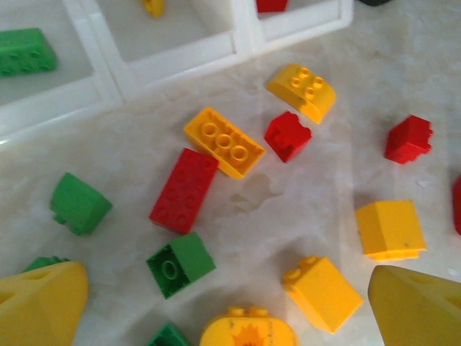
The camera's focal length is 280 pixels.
(1) Counting the yellow curved-top brick at pixel (302, 90) and the loose legos, how many lie further left in the image than the loose legos: one or none?
[A] none
[B] one
Solution: A
(2) If this photo were mirrored horizontally, which would appear on the left, the red flat brick at pixel (184, 192) or the yellow curved-top brick at pixel (302, 90)?
[A] the red flat brick
[B] the yellow curved-top brick
Solution: B
(3) If a gradient fades the image to black at its top edge, which of the red flat brick at pixel (184, 192) or the loose legos would be dimmed more?
[A] the loose legos
[B] the red flat brick
Solution: A
(4) With a dark bar growing down from the image's top, would the loose legos stay uncovered longer than the red flat brick at pixel (184, 192)?
[A] no
[B] yes
Solution: A
